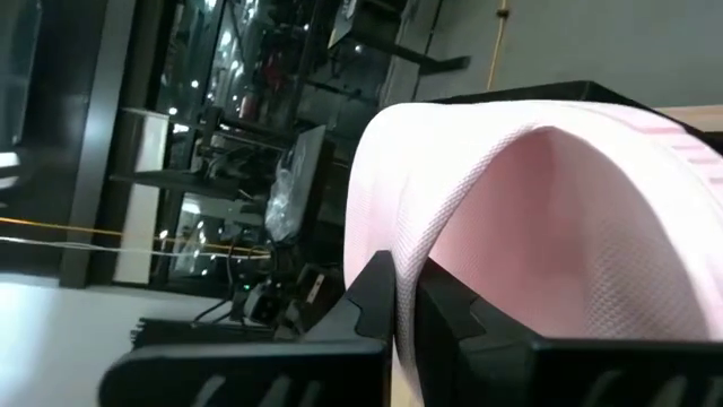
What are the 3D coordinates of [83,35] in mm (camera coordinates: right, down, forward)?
(-2399, -1419, 3047)

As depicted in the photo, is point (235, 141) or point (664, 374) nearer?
point (664, 374)

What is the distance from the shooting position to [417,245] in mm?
84

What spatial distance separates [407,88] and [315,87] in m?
1.042

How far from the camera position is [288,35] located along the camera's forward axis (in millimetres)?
3677

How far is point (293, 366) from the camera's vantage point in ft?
0.114

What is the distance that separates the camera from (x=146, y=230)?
11.899 ft

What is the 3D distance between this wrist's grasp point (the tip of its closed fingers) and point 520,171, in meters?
0.054

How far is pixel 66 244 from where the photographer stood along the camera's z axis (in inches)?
128.73

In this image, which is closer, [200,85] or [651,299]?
[651,299]

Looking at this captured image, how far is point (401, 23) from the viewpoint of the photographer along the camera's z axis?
3838mm

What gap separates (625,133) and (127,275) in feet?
14.423

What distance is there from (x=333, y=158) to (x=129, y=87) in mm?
3172

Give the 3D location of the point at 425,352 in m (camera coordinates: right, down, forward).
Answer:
(0.012, 0.032, 0.079)

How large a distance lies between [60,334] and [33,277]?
58.4 centimetres

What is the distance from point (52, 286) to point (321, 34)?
11.418 ft

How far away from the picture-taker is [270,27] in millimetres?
3621

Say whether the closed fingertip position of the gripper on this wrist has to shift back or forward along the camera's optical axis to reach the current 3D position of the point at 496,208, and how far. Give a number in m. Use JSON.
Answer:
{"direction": "forward", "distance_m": 0.027}

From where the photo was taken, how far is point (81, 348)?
3.245m

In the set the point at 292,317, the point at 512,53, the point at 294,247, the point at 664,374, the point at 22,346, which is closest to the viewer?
the point at 664,374

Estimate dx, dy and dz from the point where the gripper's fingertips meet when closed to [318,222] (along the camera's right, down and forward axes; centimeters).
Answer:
(-16.6, 3.6, 102.6)

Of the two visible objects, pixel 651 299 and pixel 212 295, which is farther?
pixel 212 295

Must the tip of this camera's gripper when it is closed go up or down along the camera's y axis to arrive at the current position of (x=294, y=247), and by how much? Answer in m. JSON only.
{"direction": "down", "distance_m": 0.098}

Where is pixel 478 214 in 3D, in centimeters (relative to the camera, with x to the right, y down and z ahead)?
(4.2, 0.4, 13.8)

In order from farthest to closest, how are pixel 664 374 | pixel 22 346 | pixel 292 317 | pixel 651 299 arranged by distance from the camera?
pixel 22 346, pixel 292 317, pixel 651 299, pixel 664 374

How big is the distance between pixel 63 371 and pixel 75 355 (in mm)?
134

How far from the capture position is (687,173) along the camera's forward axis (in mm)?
88
